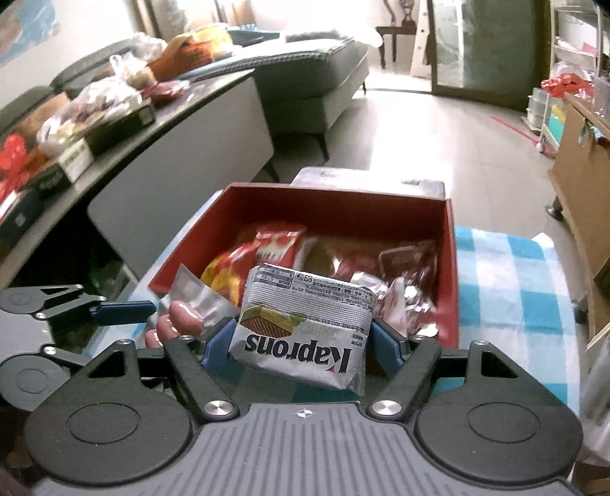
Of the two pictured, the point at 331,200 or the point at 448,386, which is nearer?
the point at 448,386

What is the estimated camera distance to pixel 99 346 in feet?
0.99

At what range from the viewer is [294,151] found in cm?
110.7

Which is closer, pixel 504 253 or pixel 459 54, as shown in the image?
pixel 504 253

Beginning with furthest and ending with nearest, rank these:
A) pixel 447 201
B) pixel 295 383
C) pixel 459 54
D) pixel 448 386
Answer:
pixel 459 54
pixel 447 201
pixel 295 383
pixel 448 386

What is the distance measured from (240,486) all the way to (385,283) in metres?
0.26

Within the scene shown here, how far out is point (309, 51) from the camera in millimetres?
693

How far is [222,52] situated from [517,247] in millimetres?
1281

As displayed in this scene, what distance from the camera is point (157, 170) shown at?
19.21 inches

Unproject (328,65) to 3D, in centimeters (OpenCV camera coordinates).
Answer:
(7.5, -58.0, 71.6)

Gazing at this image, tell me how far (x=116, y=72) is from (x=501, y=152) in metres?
1.87

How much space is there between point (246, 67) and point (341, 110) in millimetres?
405

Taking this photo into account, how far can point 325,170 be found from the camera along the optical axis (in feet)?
1.73

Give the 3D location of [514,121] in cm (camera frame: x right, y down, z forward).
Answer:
(115.1, -74.0, 110.0)

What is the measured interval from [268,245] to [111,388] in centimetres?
26.8

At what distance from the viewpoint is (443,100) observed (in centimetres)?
135.8

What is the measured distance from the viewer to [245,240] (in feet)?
1.22

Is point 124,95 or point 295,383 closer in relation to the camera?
point 295,383

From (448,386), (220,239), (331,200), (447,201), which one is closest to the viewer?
(448,386)

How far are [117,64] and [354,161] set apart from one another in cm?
134.2

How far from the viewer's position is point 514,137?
0.99 meters

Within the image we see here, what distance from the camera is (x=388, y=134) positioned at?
111.8 cm

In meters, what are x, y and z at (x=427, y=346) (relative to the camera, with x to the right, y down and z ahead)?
(0.041, 0.029, 0.085)
